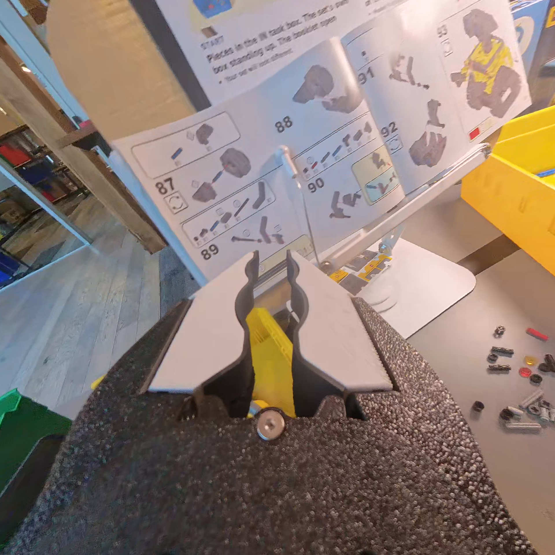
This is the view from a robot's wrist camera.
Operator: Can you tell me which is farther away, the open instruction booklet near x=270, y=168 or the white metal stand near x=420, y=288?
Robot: the white metal stand
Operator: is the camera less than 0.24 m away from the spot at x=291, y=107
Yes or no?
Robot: yes
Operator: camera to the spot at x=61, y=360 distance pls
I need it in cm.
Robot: approx. 162.0 cm
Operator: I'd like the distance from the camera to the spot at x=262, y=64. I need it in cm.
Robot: approx. 16.2 cm
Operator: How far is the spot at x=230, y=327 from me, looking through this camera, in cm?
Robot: approx. 8.2 cm
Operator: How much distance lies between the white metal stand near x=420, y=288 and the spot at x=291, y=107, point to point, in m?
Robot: approx. 0.278 m
